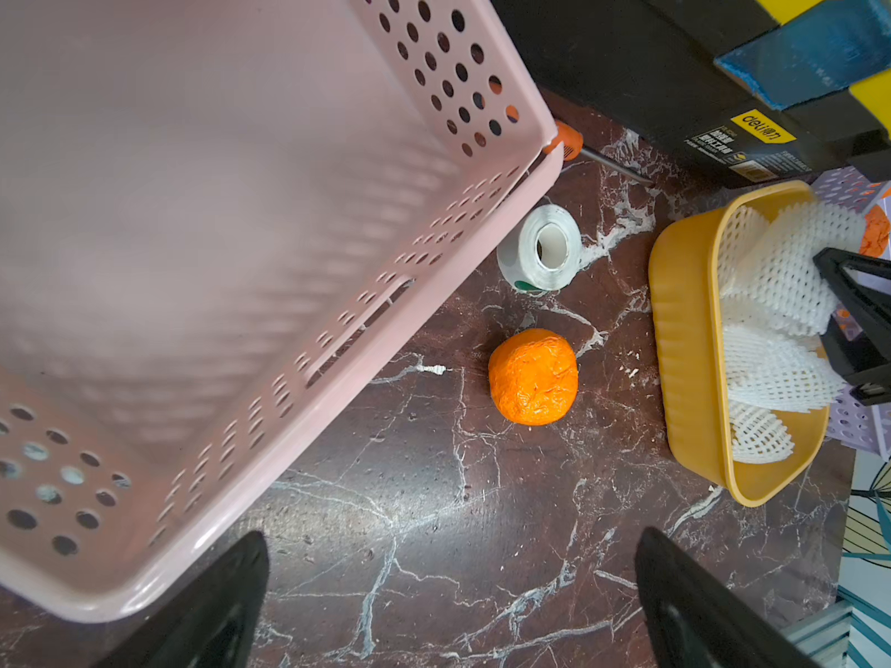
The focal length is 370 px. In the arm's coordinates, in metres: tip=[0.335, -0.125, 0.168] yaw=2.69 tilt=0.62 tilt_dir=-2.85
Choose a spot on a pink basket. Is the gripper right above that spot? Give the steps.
Pink basket: at (201, 177)
Where the gripper would land: (338, 407)
Gap right in the picture ≈ -0.064 m
Gap up in the picture ≈ 0.118 m
Picture right, in the arm's axes = (cos(yaw), sin(yaw)) = (cos(2.69), sin(2.69)) = (-0.900, 0.436)
Picture up, in the arm's axes = (-sin(yaw), cos(yaw)) = (-0.436, -0.900)
Move = gap right × picture right + gap up × picture up = -0.064 × (-0.900, 0.436) + 0.118 × (-0.436, -0.900) = (0.006, -0.134) m
New position = tip + move = (0.335, -0.125) + (0.006, -0.134) = (0.341, -0.259) m
Length of the move = √(0.006² + (-0.134)²) = 0.134 m
Lined up (within 0.02 m)? 0.134 ≥ 0.02, so no
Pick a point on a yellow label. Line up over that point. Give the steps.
Yellow label: at (754, 121)
Where the gripper would land: (338, 407)
Gap right in the picture ≈ 0.269 m
Gap up in the picture ≈ 0.175 m
Picture right, in the arm's axes = (cos(yaw), sin(yaw)) = (cos(2.69), sin(2.69)) = (-0.900, 0.436)
Picture up, in the arm's axes = (-sin(yaw), cos(yaw)) = (-0.436, -0.900)
Move = gap right × picture right + gap up × picture up = 0.269 × (-0.900, 0.436) + 0.175 × (-0.436, -0.900) = (-0.318, -0.040) m
New position = tip + move = (0.335, -0.125) + (-0.318, -0.040) = (0.017, -0.165) m
Length of the move = √((-0.318)² + (-0.040)²) = 0.321 m
Lined up before the move (within 0.02 m)? 0.321 ≥ 0.02, so no
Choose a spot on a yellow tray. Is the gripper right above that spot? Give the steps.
Yellow tray: at (684, 288)
Where the gripper would land: (338, 407)
Gap right in the picture ≈ 0.257 m
Gap up in the picture ≈ 0.068 m
Picture right, in the arm's axes = (cos(yaw), sin(yaw)) = (cos(2.69), sin(2.69)) = (-0.900, 0.436)
Picture up, in the arm's axes = (-sin(yaw), cos(yaw)) = (-0.436, -0.900)
Move = gap right × picture right + gap up × picture up = 0.257 × (-0.900, 0.436) + 0.068 × (-0.436, -0.900) = (-0.261, 0.051) m
New position = tip + move = (0.335, -0.125) + (-0.261, 0.051) = (0.074, -0.074) m
Length of the move = √((-0.261)² + 0.051²) = 0.266 m
Lined up (within 0.02 m)? 0.266 ≥ 0.02, so no
